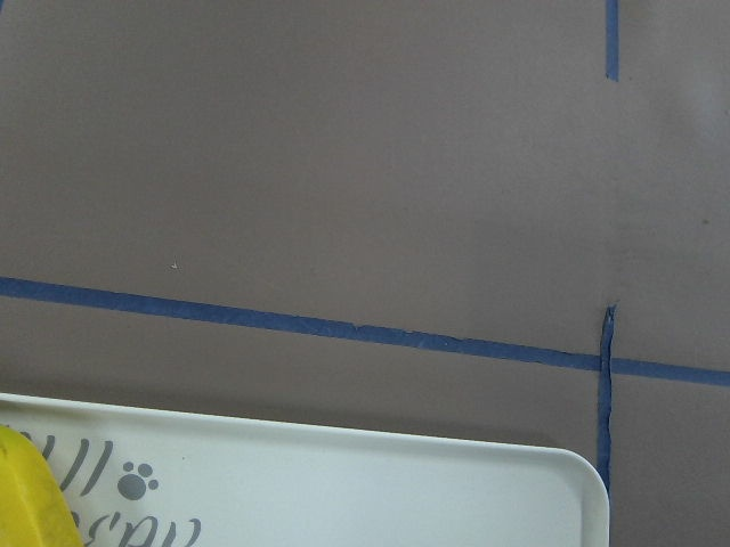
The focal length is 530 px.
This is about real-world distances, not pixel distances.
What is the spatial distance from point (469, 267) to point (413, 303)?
4.4 cm

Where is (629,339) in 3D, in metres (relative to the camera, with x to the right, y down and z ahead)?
(0.174, 0.041, 0.351)

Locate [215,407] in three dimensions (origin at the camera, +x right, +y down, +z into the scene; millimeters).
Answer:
(-83, 73, 294)

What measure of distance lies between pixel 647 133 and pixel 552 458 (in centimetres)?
23.9

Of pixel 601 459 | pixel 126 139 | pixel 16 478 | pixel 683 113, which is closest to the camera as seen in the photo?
pixel 16 478

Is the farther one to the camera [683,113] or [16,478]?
[683,113]

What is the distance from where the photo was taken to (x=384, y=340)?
31.9 centimetres

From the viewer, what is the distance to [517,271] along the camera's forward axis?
34.3 centimetres

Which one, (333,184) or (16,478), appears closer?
(16,478)

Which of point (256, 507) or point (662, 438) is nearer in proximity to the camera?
point (256, 507)

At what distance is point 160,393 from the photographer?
29.0cm

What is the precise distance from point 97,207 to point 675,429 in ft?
1.26

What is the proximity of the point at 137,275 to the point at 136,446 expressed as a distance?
0.09 metres

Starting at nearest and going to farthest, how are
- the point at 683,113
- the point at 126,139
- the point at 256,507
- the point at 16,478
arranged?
the point at 16,478 → the point at 256,507 → the point at 126,139 → the point at 683,113

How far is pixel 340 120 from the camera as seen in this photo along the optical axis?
0.34 metres

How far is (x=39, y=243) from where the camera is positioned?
291 millimetres

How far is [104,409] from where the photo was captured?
276 millimetres

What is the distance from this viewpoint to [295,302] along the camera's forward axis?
0.31 metres

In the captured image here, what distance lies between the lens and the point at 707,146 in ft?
1.28

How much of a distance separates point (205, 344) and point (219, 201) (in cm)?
8.5

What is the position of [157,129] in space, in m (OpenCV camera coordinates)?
(-0.123, -0.087, 0.314)

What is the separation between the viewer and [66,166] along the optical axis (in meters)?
0.30

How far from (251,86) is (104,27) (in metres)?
0.09
